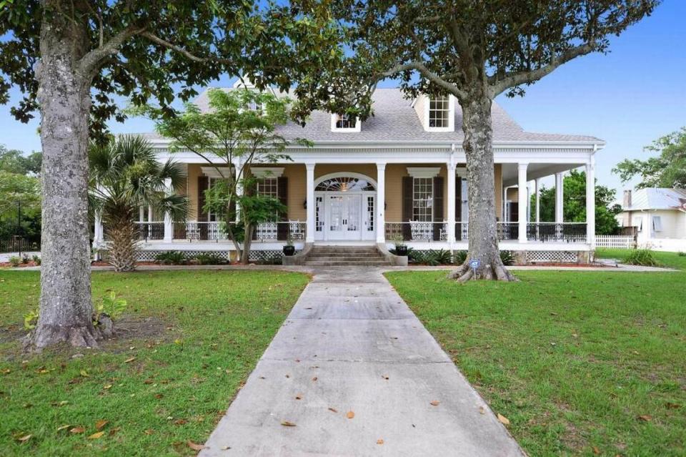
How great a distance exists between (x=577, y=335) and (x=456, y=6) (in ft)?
25.0

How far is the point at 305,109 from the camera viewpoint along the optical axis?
10.9 meters

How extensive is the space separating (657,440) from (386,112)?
59.0 feet

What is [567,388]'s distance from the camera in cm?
368

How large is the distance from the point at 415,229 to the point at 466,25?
8498 millimetres

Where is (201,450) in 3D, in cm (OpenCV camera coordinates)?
(-88, 138, 269)

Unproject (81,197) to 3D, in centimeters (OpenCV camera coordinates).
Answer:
(-309, -37, 511)

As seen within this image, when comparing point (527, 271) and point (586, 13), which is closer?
point (586, 13)

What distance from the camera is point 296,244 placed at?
16578 millimetres

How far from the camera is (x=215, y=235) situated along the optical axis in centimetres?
1691

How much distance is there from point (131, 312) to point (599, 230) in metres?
31.8

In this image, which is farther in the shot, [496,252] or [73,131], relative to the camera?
[496,252]

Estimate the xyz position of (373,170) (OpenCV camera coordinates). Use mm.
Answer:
(1273, -2427, 18125)

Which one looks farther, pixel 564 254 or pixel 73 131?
pixel 564 254

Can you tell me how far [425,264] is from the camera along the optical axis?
51.6 ft

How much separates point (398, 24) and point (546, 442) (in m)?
10.7

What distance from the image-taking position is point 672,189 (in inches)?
1497

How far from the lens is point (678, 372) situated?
13.6 ft

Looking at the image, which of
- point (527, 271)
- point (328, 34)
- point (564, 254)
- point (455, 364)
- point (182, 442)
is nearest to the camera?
point (182, 442)

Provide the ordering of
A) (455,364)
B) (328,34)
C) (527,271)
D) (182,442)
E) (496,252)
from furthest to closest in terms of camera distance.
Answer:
(527,271) → (496,252) → (328,34) → (455,364) → (182,442)

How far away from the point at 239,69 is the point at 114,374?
4940mm

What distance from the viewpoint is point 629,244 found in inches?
1087

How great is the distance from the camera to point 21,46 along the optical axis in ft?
23.2
